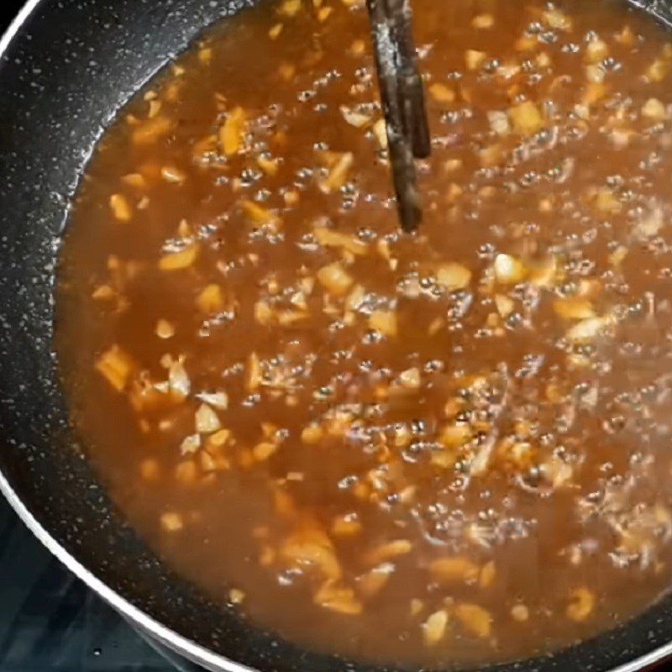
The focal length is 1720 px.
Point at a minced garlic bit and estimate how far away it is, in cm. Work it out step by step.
Location: (232, 132)
Edges: (226, 154), (238, 107)
Span in the image = √((238 − 226)² + (154 − 107)²) = 49 px
Physical span ≈ 1.5 cm
Distance = focal length × physical span / span in the image = 1720 × 1.5 / 49 = 52.7 cm
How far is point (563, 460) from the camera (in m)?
0.483
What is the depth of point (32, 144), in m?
0.534
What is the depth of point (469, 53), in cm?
53.9
